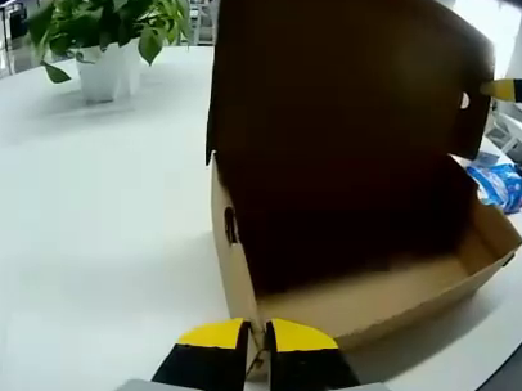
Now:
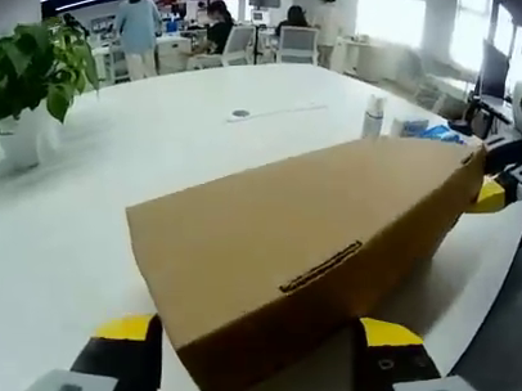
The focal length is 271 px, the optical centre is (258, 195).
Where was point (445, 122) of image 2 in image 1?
[512, 164]
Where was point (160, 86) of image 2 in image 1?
hidden
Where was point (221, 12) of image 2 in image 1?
hidden
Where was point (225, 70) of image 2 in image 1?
hidden
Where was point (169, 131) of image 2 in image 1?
hidden
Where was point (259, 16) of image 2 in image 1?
hidden
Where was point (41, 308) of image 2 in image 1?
[86, 232]
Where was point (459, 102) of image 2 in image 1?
out of view
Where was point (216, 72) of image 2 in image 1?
hidden
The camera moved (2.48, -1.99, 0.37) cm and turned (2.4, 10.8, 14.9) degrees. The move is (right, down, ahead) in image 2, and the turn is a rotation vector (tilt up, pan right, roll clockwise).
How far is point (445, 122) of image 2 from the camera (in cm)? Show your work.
Same point in image 1: (512, 164)
Lens distortion: too large to triangulate
Depth ≈ 72.5 cm
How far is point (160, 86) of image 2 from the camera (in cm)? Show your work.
Same point in image 1: hidden, so can't triangulate
Depth ≈ 82.4 cm
